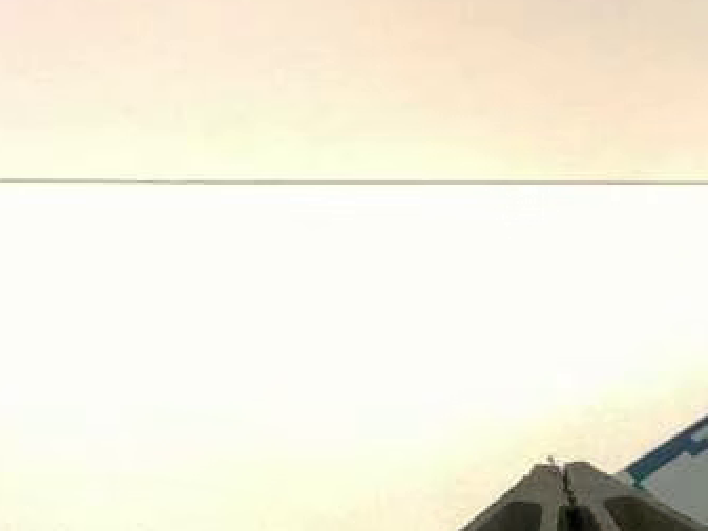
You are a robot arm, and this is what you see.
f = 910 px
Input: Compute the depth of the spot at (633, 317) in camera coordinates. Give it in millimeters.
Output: Approximately 662 mm.
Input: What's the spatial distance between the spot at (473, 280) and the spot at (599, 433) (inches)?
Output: roughly 6.6 in
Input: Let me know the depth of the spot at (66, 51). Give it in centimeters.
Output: Maybe 69.3 cm.
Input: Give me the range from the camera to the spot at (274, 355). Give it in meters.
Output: Around 0.624 m.
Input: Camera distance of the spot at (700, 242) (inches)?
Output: The spot at (700, 242) sits about 29.0 in away.
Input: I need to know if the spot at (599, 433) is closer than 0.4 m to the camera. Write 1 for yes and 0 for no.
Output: 0
